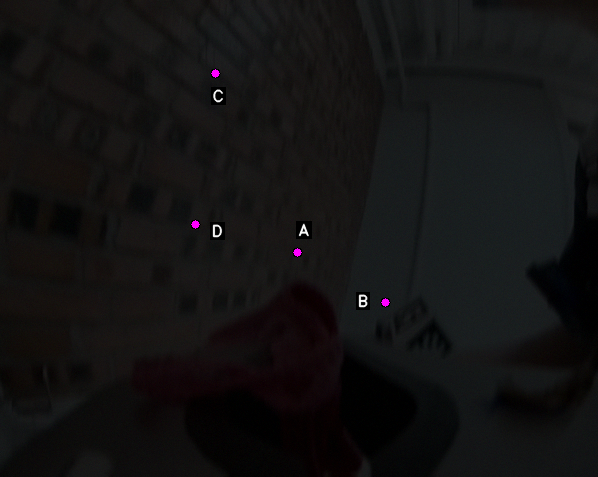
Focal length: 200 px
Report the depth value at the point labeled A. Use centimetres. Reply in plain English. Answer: Its depth is about 71.5 cm.
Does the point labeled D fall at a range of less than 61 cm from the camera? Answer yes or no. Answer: yes
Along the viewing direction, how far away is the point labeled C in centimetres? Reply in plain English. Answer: The camera is 33.9 cm from the point labeled C.
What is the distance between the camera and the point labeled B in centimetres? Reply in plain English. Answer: The depth is 110.3 cm.
